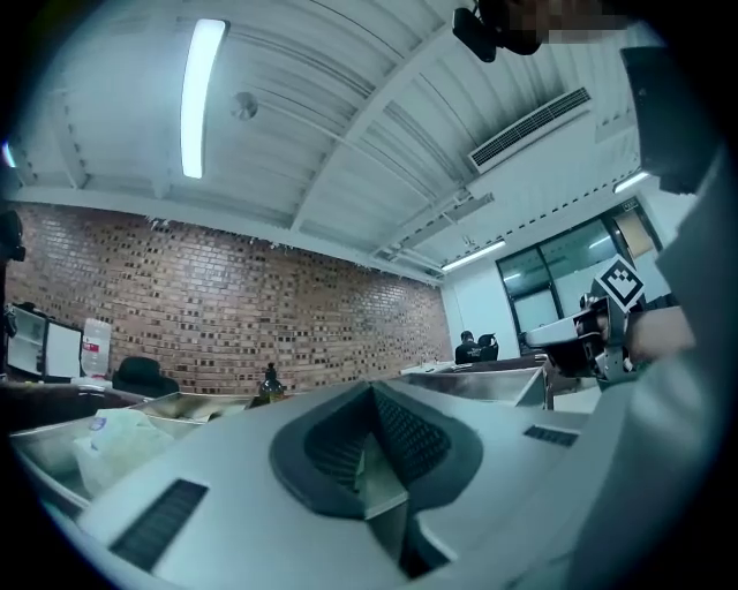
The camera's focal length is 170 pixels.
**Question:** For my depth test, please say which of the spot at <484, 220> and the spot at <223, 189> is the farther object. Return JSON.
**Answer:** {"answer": "spot at <484, 220>"}

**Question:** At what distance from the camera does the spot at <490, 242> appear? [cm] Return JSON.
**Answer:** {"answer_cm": 412}

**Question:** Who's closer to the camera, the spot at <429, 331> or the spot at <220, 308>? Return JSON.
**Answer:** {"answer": "spot at <220, 308>"}

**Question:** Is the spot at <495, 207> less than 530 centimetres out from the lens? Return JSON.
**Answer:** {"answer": true}

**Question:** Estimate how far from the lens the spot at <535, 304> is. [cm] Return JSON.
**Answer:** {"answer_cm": 379}

